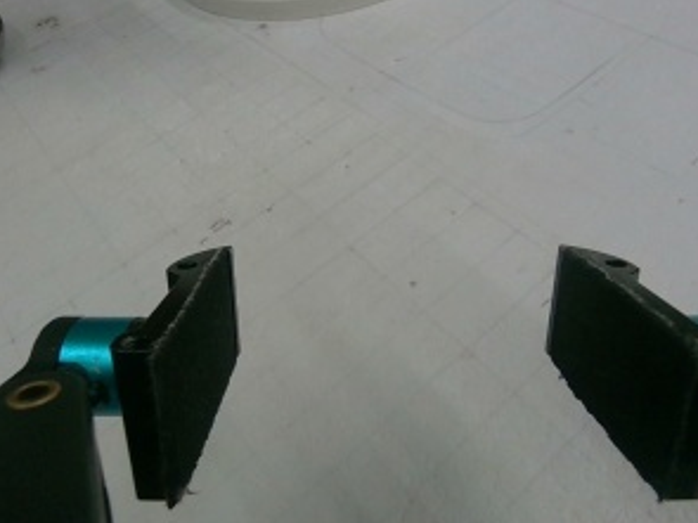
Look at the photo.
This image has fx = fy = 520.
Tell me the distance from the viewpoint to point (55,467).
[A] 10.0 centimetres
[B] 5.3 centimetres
B

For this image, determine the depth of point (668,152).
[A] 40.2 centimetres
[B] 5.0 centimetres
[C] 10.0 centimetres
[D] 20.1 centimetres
D

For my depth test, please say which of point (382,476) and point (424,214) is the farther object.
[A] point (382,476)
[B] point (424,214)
B

